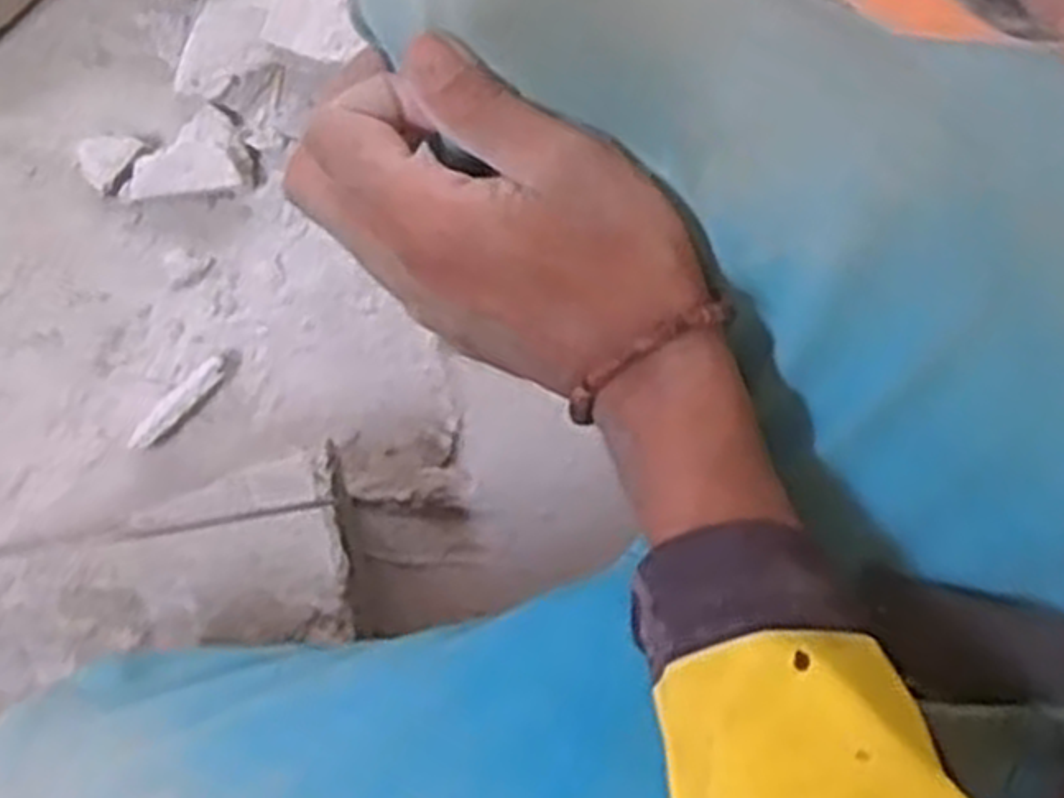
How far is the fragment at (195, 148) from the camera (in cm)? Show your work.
Edge pixels: (123, 185), (255, 185)
Actual size ≈ 7.4 cm
Apparent size = 255 - 123 = 132 px
Focal length ≈ 1300 px
Depth = focal length × actual size / apparent size = 1300 × 7.4 / 132 = 72.9 cm
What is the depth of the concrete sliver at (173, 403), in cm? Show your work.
Edge pixels: (130, 450), (231, 355)
Actual size ≈ 7.4 cm
Apparent size = √((231 - 130)² + (450 - 355)²) = 139 px
Depth = focal length × actual size / apparent size = 1300 × 7.4 / 139 = 69.2 cm
